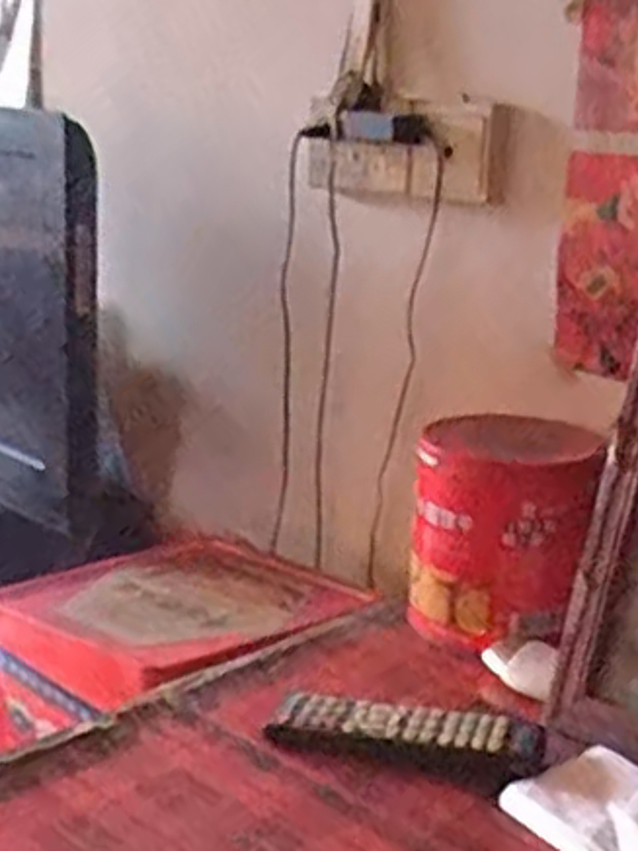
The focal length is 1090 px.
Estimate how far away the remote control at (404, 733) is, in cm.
71.9
